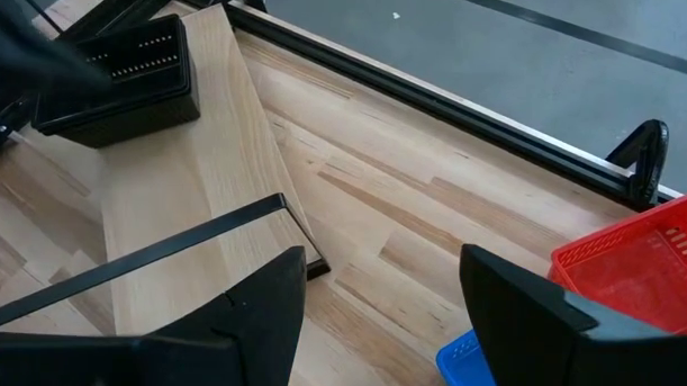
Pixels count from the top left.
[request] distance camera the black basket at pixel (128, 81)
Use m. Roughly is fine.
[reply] 0.40 m.
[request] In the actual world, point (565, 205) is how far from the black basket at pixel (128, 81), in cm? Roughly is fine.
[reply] 48 cm.
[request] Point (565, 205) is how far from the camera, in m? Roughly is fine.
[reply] 0.38 m.
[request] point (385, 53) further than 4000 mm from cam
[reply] No.
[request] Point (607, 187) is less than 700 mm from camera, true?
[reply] Yes.
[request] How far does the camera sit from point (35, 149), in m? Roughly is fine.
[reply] 0.50 m.
